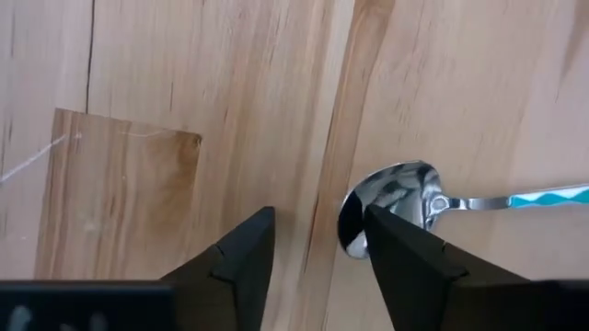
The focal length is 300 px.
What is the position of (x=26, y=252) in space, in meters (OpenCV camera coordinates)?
(-0.083, 0.026, 0.091)

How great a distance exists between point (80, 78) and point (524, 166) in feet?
0.573

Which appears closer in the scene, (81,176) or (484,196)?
(81,176)

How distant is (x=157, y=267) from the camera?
101 mm

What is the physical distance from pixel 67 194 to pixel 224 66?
6.3 centimetres

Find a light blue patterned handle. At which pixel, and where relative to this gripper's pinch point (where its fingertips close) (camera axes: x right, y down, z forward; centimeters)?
[544,195], offset (9.9, -0.7, 2.0)

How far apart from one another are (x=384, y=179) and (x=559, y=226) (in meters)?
0.100

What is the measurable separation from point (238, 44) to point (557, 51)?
0.447 feet

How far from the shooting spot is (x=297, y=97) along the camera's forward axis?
104 millimetres

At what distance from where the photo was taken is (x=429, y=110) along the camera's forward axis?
0.117 m

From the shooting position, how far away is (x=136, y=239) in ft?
0.322

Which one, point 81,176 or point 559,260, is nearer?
point 81,176

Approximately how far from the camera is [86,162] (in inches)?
3.61

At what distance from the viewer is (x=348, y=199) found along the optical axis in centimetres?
11.3

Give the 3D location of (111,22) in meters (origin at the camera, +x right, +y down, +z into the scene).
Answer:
(-0.055, -0.044, 0.088)

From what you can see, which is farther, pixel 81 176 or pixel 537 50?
pixel 537 50

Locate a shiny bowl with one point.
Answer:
[391, 204]

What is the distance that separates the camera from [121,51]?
3.54 inches

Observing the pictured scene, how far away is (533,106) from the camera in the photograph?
12.9 centimetres
